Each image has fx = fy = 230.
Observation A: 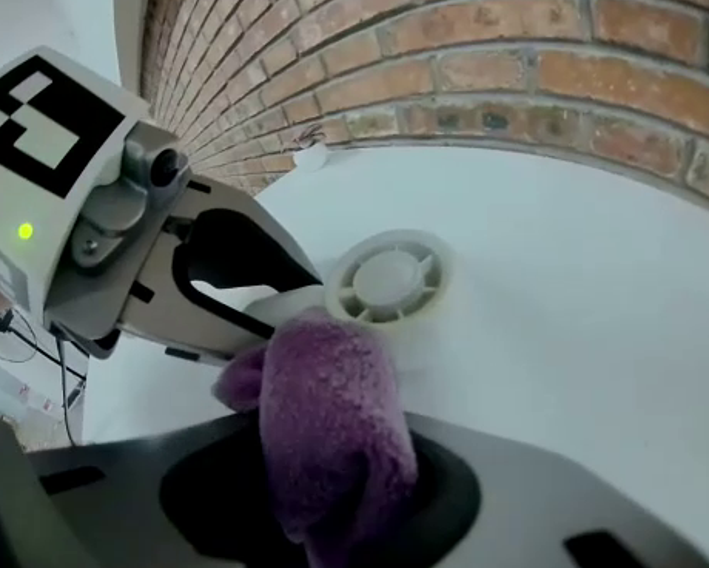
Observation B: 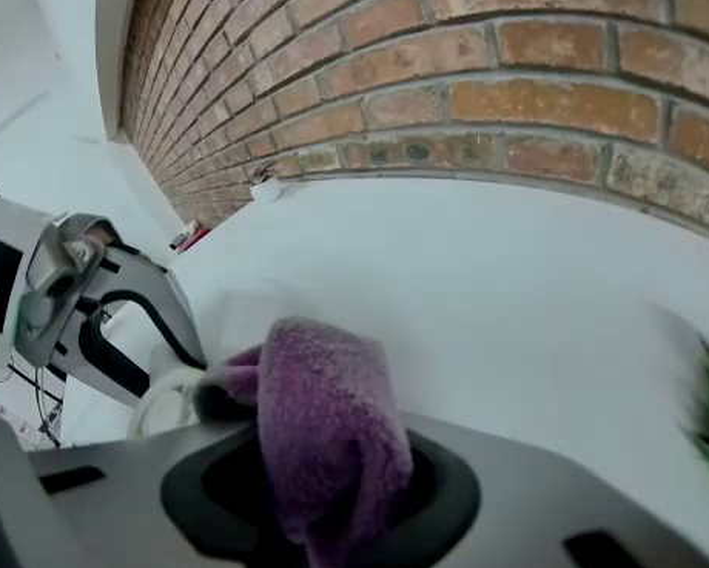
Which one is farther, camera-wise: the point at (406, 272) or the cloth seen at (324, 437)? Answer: the point at (406, 272)
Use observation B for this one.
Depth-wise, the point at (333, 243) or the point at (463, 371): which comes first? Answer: the point at (463, 371)
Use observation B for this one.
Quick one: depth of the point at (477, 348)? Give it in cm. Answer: about 13.0 cm
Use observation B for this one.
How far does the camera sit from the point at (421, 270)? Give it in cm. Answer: about 19.0 cm
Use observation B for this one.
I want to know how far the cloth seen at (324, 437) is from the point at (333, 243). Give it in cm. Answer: about 21.1 cm
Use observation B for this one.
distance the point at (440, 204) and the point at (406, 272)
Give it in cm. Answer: about 11.8 cm
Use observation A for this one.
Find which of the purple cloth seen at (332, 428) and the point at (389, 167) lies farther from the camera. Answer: the point at (389, 167)
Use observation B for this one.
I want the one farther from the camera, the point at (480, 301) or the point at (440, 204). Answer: the point at (440, 204)
